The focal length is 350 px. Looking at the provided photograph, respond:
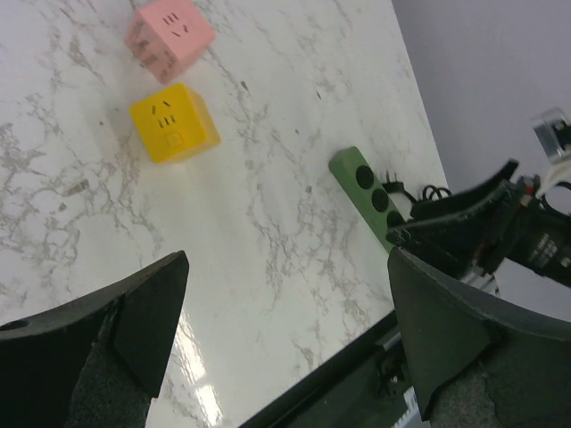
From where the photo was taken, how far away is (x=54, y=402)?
0.07m

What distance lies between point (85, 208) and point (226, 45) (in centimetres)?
26.8

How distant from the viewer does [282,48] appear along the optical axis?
504 mm

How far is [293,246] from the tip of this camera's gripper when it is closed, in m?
0.32

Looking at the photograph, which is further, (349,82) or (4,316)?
(349,82)

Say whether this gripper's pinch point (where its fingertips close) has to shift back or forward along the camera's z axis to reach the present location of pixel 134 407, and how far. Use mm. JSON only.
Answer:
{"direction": "back", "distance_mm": 50}

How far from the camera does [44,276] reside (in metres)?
0.31

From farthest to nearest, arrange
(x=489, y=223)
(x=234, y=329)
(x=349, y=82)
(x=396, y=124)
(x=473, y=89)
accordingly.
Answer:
1. (x=473, y=89)
2. (x=396, y=124)
3. (x=349, y=82)
4. (x=234, y=329)
5. (x=489, y=223)

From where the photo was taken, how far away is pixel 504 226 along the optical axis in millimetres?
282

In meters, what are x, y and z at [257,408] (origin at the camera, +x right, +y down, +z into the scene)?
(-0.039, 0.226, 0.406)

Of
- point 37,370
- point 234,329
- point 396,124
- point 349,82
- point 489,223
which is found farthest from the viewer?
point 396,124

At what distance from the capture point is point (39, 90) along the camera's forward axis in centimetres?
32.4

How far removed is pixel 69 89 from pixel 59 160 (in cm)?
7.3

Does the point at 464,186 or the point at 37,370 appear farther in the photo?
the point at 464,186

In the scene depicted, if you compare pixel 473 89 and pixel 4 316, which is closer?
pixel 4 316

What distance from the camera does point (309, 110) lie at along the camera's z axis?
0.52 m

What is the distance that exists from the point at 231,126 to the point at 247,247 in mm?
153

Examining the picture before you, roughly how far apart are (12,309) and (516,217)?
432 mm

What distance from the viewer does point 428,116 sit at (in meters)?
0.76

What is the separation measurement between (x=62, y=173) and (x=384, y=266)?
453mm

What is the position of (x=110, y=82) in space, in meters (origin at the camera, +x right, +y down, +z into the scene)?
(-0.188, -0.139, 0.361)

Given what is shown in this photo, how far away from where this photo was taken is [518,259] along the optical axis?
0.32 meters

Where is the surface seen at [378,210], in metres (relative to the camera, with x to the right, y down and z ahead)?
(0.133, -0.007, 0.530)

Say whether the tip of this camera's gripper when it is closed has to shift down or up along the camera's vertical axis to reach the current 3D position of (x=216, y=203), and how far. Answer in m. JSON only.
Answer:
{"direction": "up", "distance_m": 0.032}

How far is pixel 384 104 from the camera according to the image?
0.62 m

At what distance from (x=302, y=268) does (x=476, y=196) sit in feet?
0.74

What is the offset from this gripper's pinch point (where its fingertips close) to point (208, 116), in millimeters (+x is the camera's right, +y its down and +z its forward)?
(-83, -121, 211)
